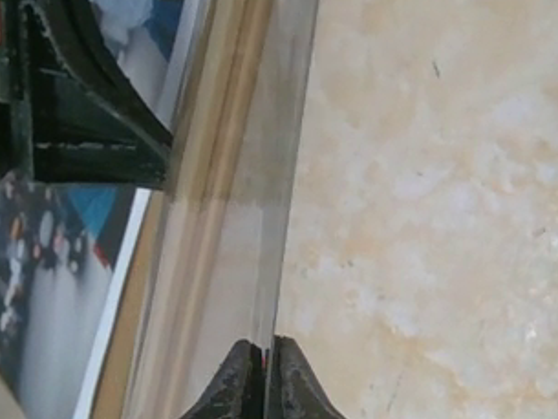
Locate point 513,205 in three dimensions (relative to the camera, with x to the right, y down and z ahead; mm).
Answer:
(80, -1, 270)

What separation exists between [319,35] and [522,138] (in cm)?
11.7

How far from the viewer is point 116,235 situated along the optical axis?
0.473 meters

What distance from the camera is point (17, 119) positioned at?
0.375 m

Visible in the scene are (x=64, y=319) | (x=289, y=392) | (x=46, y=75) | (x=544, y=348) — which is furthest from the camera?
(x=64, y=319)

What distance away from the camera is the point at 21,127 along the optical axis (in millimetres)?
376

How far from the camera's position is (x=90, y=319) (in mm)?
488

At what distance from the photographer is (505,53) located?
0.278 metres

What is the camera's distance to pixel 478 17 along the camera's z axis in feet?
0.943

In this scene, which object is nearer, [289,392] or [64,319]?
[289,392]

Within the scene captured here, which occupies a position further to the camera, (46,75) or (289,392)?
(46,75)

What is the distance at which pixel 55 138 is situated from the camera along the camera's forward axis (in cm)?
38.9

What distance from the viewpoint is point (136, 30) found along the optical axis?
0.472 metres

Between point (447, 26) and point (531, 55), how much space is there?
0.040m

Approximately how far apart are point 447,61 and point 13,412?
431mm

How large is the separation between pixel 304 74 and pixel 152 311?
0.153m

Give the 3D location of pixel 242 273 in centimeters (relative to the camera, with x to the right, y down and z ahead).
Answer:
(-1.8, 3.1, 38.5)

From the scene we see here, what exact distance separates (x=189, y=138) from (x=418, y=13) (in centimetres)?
14.9

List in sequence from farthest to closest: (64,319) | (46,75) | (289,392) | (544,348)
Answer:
(64,319) → (46,75) → (544,348) → (289,392)

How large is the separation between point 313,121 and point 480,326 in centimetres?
12.2

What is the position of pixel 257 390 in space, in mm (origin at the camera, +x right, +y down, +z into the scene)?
(-3, 26, 114)

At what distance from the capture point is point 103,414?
467mm
